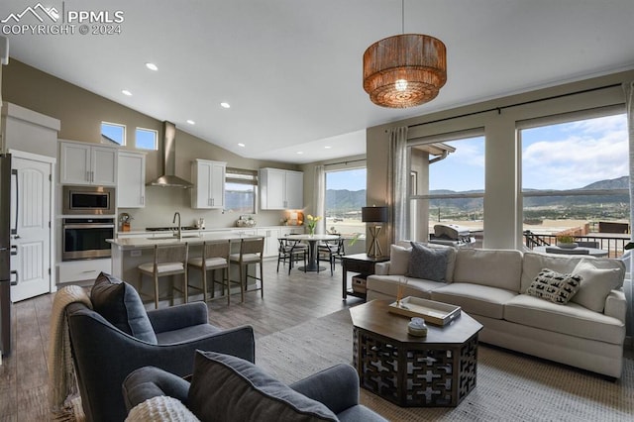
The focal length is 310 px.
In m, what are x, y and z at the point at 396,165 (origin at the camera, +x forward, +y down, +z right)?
(4.98, -0.72, 1.28)

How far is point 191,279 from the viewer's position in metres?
4.48

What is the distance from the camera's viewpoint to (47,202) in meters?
4.80

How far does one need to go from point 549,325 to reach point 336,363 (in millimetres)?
1875

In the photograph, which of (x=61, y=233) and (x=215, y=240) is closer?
(x=215, y=240)

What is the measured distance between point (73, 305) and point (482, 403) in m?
2.58

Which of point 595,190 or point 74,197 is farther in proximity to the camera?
point 74,197

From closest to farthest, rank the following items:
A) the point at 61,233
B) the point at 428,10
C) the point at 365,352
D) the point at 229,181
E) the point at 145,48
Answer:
1. the point at 365,352
2. the point at 428,10
3. the point at 145,48
4. the point at 61,233
5. the point at 229,181

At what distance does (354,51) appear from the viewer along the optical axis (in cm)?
360

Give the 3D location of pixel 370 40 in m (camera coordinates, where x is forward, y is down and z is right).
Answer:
(3.37, -1.85, 0.58)

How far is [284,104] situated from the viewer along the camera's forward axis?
5.12 meters

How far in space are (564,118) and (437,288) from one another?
2.47 meters

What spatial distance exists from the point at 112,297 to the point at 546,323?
3.28m

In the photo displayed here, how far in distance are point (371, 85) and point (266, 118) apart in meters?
3.67

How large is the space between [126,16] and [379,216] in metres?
4.10

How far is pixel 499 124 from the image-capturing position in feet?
13.3

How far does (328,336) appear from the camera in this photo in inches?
129

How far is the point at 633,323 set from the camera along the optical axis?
303cm

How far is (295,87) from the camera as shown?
4578 millimetres

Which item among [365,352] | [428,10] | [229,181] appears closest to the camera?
[365,352]

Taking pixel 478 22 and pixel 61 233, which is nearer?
pixel 478 22

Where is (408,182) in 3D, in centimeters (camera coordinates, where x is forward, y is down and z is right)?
(504, -46, 148)

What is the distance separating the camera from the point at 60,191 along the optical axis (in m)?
5.17
